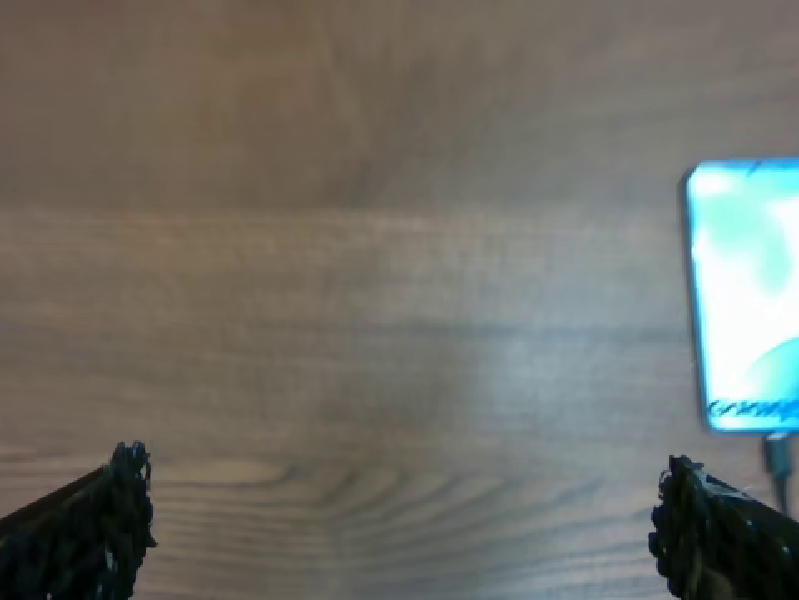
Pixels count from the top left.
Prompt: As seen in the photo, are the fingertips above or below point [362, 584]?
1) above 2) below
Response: 1

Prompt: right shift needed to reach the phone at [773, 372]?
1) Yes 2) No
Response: 1

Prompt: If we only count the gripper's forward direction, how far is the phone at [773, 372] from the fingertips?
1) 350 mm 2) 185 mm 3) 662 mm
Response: 2

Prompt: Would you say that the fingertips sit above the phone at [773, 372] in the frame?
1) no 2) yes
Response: 1

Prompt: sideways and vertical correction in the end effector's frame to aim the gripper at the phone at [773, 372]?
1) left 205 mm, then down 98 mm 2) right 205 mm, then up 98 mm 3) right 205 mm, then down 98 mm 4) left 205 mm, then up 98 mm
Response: 3

